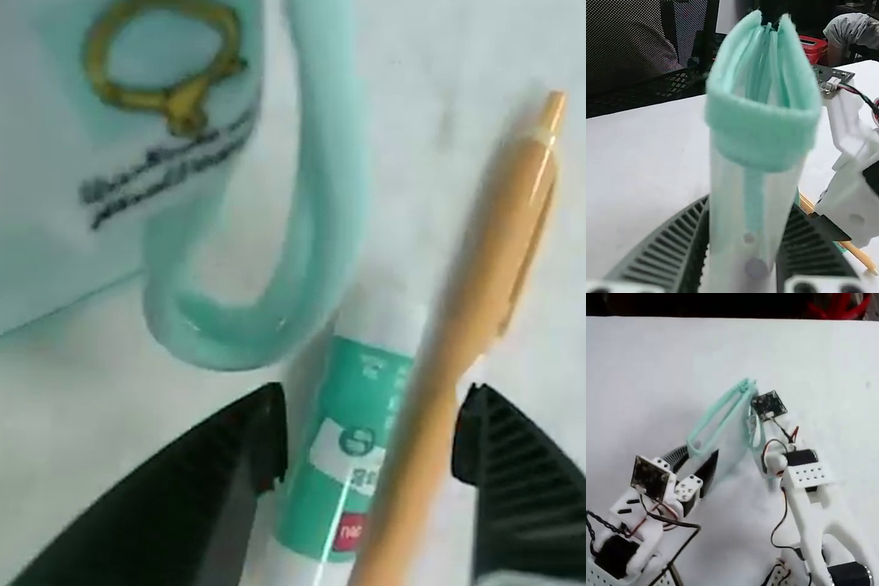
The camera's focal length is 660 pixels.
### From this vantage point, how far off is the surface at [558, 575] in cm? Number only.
8.6

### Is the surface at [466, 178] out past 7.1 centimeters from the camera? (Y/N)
Y

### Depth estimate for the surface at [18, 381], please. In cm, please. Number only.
15.4

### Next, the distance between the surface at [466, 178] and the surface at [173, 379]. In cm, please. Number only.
8.6

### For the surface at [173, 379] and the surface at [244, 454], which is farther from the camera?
surface at [173, 379]

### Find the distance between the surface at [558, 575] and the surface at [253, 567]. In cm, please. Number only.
8.6

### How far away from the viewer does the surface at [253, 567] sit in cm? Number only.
15.5

